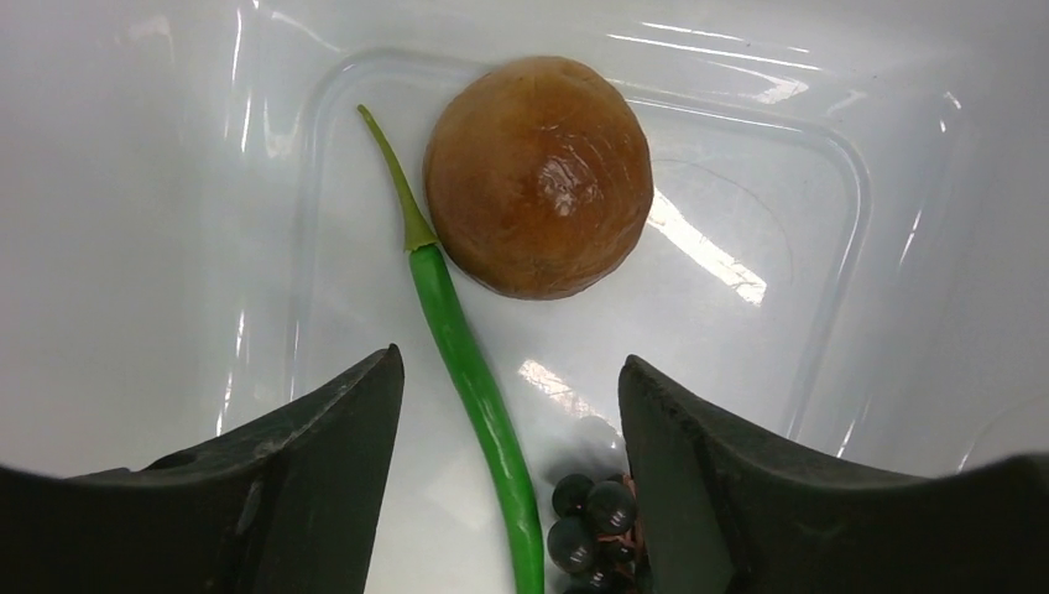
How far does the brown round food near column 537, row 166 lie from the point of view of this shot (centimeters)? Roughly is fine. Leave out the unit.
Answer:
15
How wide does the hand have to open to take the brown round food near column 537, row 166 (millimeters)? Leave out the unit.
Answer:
72
